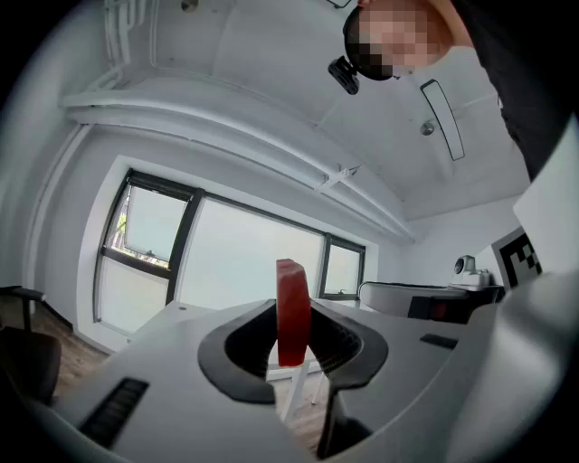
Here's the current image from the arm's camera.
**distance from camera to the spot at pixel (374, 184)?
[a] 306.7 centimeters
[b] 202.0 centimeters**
b

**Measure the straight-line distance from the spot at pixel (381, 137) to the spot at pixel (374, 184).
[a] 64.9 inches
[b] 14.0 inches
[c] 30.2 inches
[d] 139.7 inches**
c

